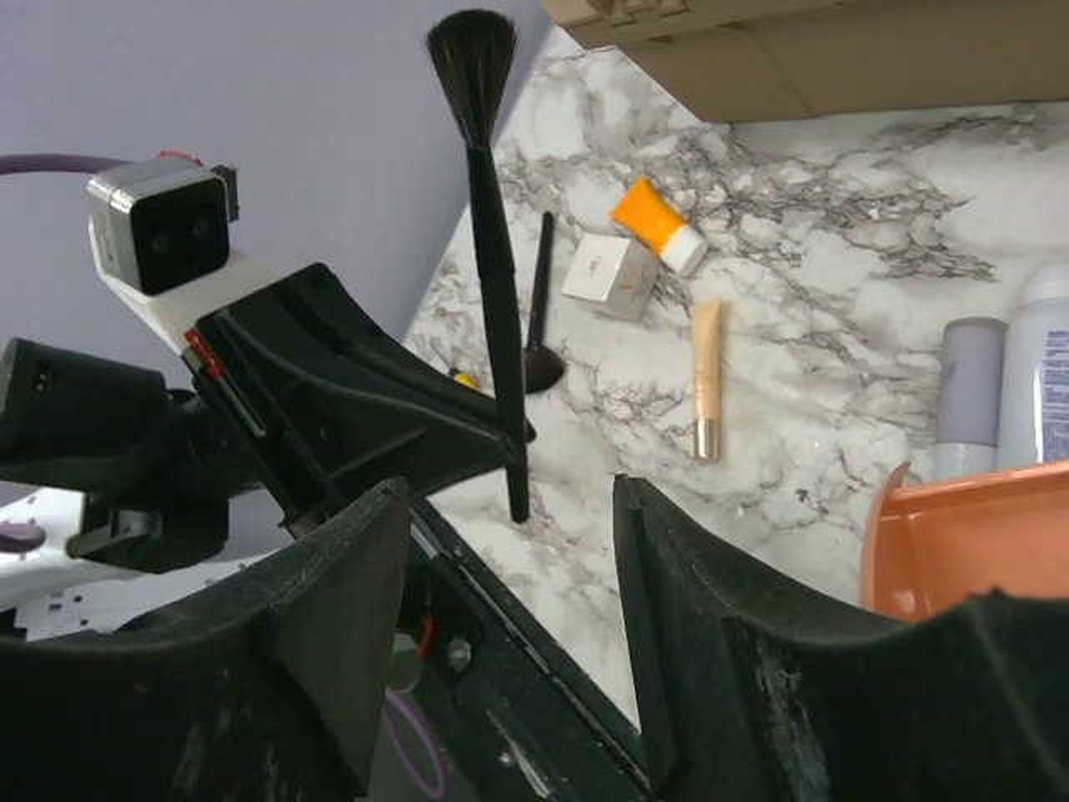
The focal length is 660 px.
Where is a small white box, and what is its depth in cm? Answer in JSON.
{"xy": [605, 273], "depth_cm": 53.5}
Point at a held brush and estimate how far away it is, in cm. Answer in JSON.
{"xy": [488, 269], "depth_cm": 19.9}
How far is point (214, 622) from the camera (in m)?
0.070
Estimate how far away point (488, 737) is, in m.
0.567
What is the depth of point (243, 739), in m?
0.064
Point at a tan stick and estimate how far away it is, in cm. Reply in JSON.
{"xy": [705, 376], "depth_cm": 48.5}
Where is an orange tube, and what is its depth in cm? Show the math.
Pixel: (652, 223)
Edge pixels: (647, 246), (676, 211)
Size in pixels = sqrt((676 - 647)^2 + (246 - 211)^2) = 45 px
Actual size ≈ 3.6 cm
Depth = focal length * actual size / size in pixels = 660 * 3.6 / 45 = 52.8 cm
